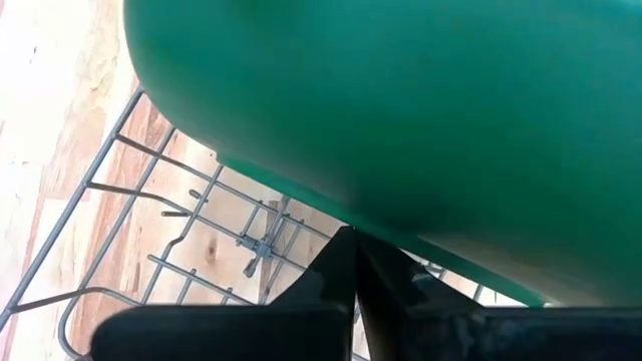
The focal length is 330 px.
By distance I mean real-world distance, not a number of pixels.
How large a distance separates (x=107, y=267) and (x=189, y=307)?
341mm

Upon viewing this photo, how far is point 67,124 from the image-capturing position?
0.33 meters

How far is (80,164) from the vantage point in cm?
32.5

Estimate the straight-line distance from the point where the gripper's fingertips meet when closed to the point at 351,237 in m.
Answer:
0.01

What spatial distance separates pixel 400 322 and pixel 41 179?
394mm

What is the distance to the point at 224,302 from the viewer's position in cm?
30.8

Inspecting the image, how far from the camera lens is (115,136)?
323 mm

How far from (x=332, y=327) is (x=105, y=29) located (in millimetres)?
431

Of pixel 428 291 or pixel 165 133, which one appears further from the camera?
pixel 165 133

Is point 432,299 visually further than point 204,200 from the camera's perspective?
No

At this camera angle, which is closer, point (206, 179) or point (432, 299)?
point (432, 299)

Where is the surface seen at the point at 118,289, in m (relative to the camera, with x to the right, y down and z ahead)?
(-0.193, 0.102, 0.307)

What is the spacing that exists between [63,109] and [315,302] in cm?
39.4

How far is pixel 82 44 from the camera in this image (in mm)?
344

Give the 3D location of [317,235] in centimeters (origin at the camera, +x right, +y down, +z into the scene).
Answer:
(-0.5, 5.2, 31.9)

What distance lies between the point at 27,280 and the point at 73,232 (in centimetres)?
5.6

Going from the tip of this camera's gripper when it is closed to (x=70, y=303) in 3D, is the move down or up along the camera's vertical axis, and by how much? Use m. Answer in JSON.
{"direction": "down", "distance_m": 0.095}

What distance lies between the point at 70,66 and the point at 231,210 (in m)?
0.23

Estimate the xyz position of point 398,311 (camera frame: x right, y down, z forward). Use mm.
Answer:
(14, 24, 61)

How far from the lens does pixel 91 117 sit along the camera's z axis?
1.090ft

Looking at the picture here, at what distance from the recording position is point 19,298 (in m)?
0.30

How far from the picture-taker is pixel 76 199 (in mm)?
314

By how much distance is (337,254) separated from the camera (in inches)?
3.20

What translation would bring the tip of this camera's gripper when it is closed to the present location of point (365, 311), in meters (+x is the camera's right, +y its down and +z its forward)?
(0.001, 0.016, -0.023)

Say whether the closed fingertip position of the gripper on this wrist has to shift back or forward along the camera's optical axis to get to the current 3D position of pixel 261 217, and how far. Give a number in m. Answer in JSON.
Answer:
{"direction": "forward", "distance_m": 0.211}
